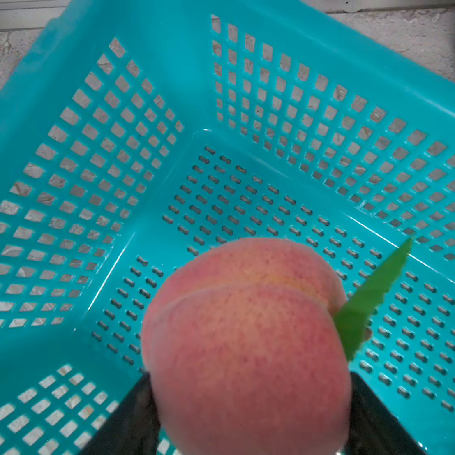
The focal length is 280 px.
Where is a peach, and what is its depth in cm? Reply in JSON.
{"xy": [249, 372], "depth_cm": 7.2}
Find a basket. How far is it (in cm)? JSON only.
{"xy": [181, 127], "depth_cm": 21.1}
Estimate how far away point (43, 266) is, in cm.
16.7
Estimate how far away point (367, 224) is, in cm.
20.9
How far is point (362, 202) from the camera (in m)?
0.20
